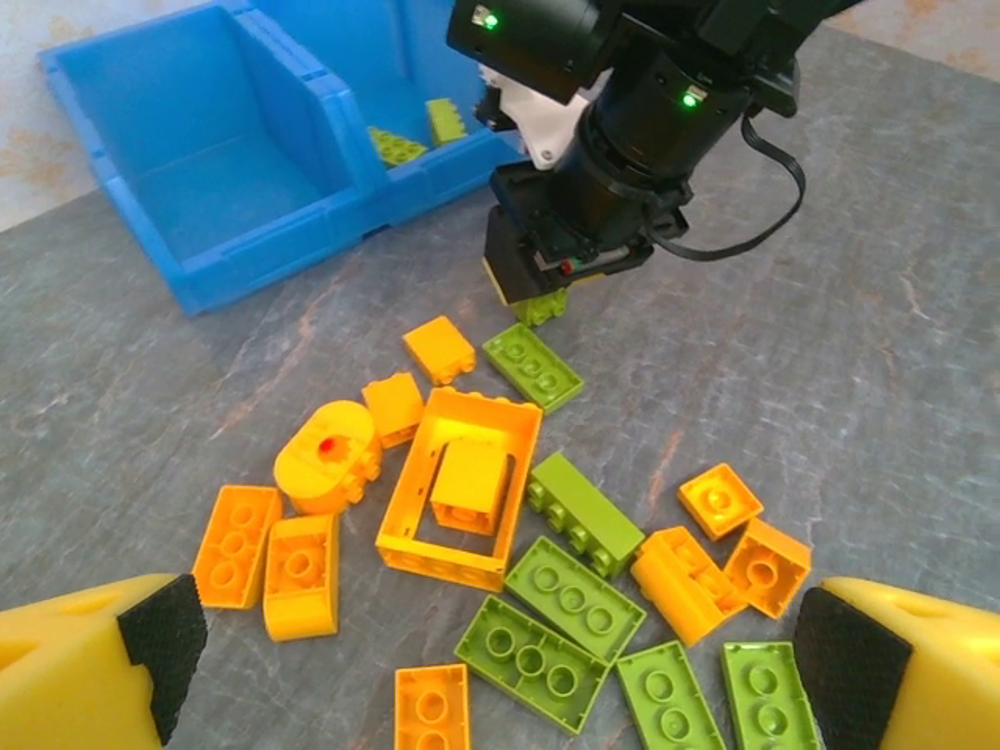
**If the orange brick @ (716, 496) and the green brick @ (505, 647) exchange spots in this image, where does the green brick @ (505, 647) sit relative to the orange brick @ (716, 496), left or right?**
Right.

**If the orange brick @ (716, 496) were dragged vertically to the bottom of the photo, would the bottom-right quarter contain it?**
Yes.

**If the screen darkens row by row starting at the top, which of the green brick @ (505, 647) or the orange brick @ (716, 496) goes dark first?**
The orange brick.

